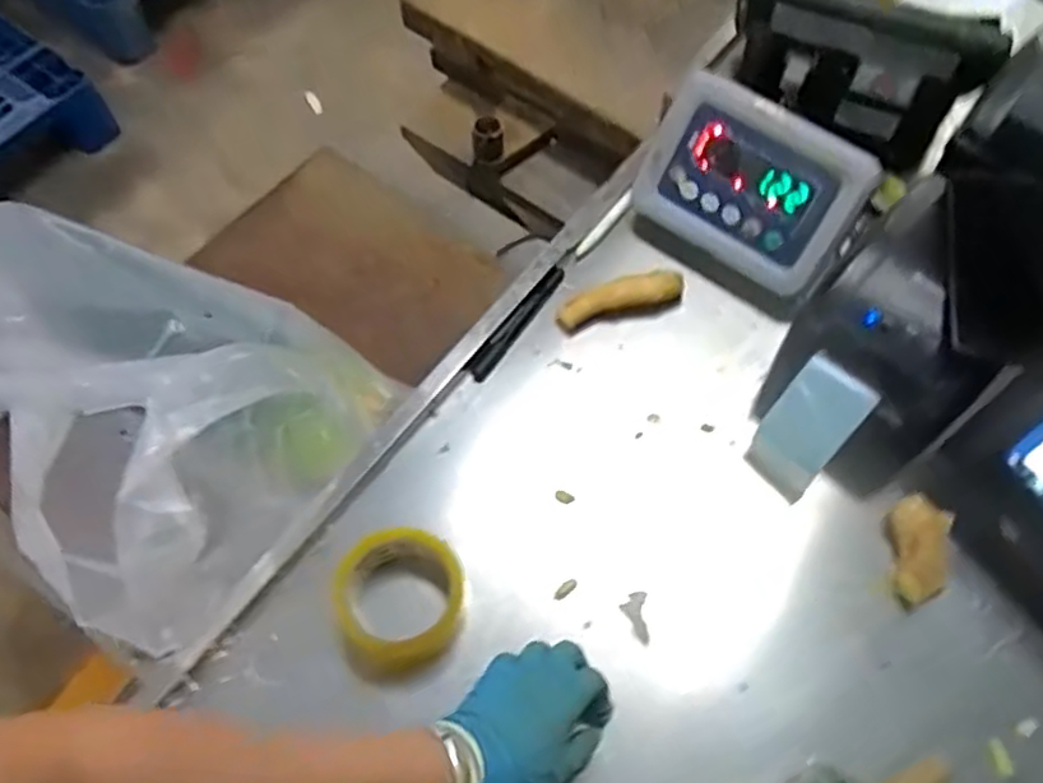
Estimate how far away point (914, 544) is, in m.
0.65
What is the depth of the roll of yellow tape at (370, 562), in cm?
64.3
